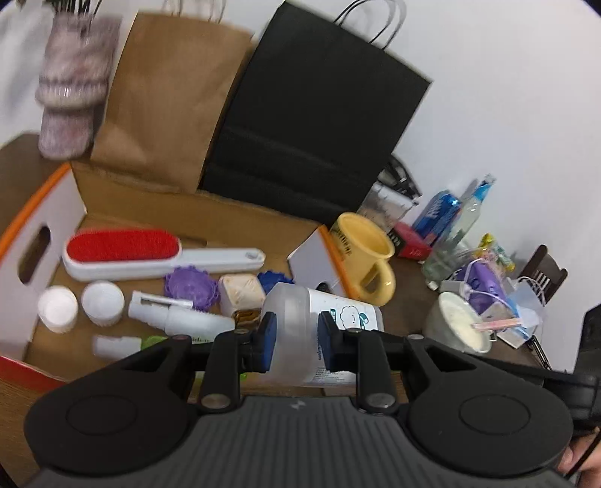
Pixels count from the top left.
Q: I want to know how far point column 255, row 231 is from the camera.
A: 0.347 m
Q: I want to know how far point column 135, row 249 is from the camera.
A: 0.246 m
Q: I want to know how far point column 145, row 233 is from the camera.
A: 0.266 m
